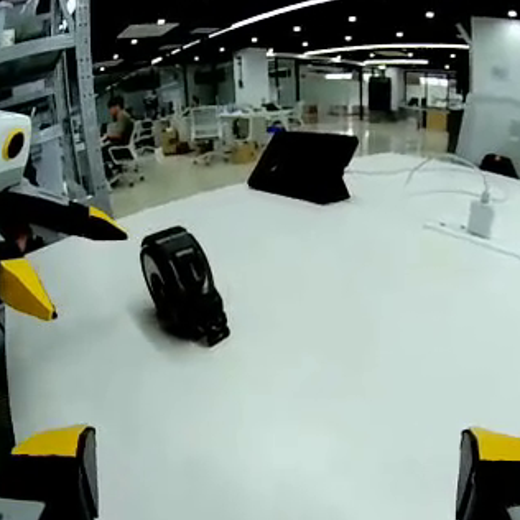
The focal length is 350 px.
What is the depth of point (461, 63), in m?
4.326
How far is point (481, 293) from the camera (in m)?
0.336
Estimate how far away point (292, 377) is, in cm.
25.5
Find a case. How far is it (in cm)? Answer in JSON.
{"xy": [185, 283], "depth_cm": 28.5}
